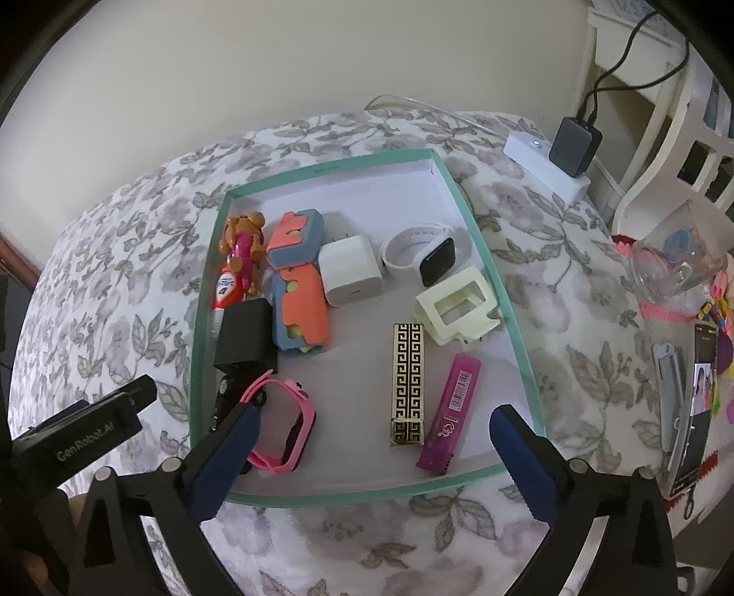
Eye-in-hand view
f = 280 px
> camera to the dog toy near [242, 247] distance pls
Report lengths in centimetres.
The camera is 19.9 cm from the dog toy near [242, 247].
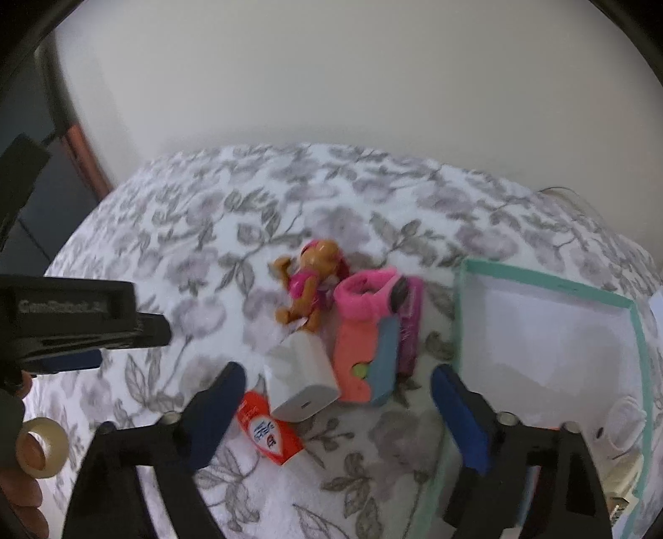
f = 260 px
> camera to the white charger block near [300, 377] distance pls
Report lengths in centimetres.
The camera is 12.7 cm from the white charger block near [300, 377].
